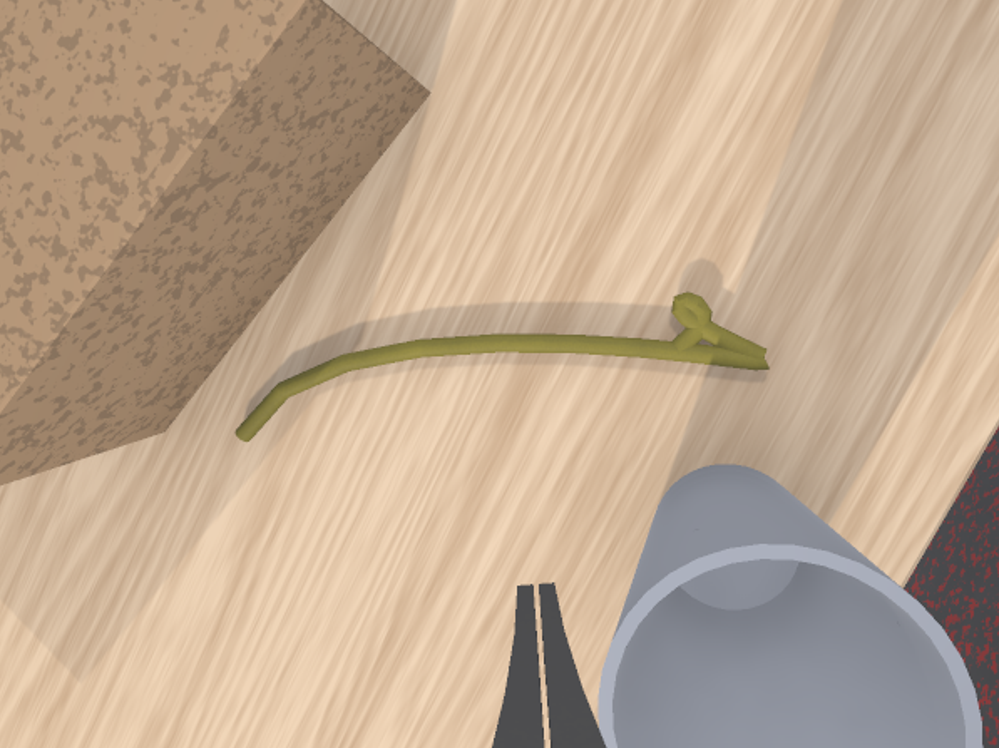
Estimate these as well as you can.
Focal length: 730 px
> Given the gripper's current pointing direction, how far ahead of the fingertips is the box at (119, 161)? Tell me briefly.
Estimated 77 millimetres.
> Given the gripper's current pointing direction, how far ahead of the fingertips is the cup at (773, 636)? Tell me briefly.
Estimated 93 millimetres.
> Given the gripper's current pointing direction, how far ahead of the fingertips is the surface at (347, 514)? Tell me briefly.
Estimated 147 millimetres.
> Given the gripper's current pointing direction, how far ahead of the fingertips is the surface at (626, 97)? Tell me briefly.
Estimated 151 millimetres.
